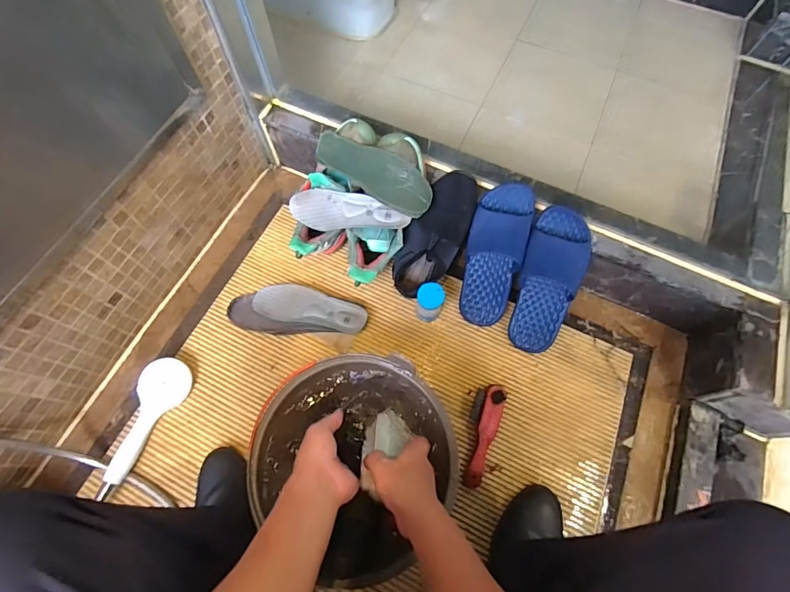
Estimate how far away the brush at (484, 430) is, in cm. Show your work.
Edges: (493, 384), (468, 487)
Physical span across the line of sight ≈ 18.5 cm
Span in the image = √((493 - 468)² + (487 - 384)²) = 106 px
Focal length ≈ 420 px
Depth = focal length · physical span / span in the image = 420 · 18.5 / 106 = 73.3 cm
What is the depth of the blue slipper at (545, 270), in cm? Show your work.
Edges: (571, 210), (529, 353)
Physical span across the line of sight ≈ 27.3 cm
Span in the image = √((571 - 529)² + (353 - 210)²) = 149 px
Depth = focal length · physical span / span in the image = 420 · 27.3 / 149 = 77.0 cm
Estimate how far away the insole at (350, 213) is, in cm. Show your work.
Edges: (291, 216), (409, 216)
Physical span across the line of sight ≈ 22.1 cm
Span in the image = 409 - 291 = 118 px
Depth = focal length · physical span / span in the image = 420 · 22.1 / 118 = 78.7 cm
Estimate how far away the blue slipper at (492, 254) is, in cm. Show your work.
Edges: (512, 183), (476, 325)
Physical span across the line of sight ≈ 27.4 cm
Span in the image = √((512 - 476)² + (325 - 183)²) = 146 px
Depth = focal length · physical span / span in the image = 420 · 27.4 / 146 = 78.8 cm
